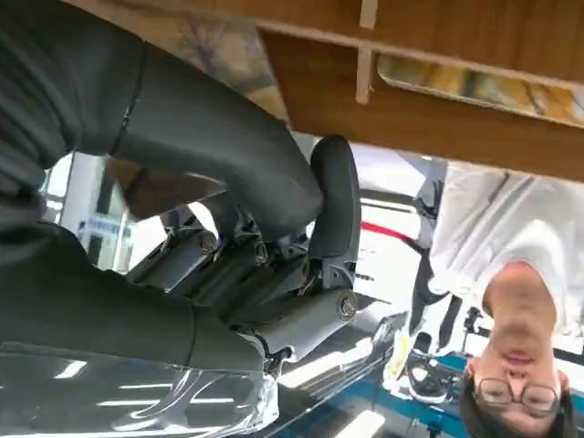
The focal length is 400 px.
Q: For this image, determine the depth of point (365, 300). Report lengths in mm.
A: I'd say 7381 millimeters.
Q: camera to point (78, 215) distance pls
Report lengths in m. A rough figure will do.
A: 3.59 meters.
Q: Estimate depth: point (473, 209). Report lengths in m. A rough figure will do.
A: Roughly 0.80 meters.
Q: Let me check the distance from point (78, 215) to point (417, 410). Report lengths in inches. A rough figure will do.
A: The distance is about 159 inches.
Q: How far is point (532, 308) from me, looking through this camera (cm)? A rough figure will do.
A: I'd say 70 centimeters.
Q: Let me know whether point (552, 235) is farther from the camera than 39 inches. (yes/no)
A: No
